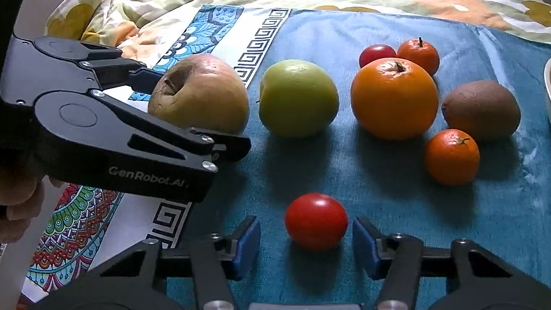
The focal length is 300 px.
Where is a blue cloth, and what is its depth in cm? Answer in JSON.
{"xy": [519, 226], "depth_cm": 15.0}
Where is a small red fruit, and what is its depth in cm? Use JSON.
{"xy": [316, 222], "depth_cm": 14.5}
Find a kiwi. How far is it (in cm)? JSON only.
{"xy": [481, 111], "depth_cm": 17.7}
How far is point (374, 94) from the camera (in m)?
0.181
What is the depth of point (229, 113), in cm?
17.7
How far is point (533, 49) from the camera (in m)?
0.268
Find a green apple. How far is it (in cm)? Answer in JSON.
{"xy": [298, 99], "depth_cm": 18.4}
